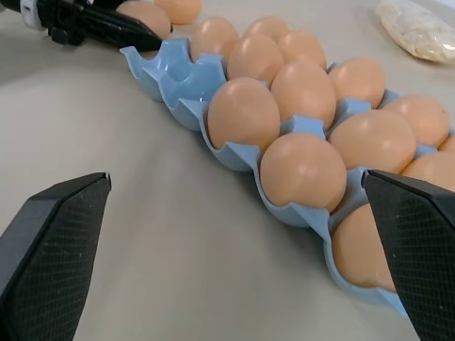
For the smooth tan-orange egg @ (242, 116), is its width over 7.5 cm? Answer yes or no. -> no
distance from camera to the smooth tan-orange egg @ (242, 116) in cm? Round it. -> 20
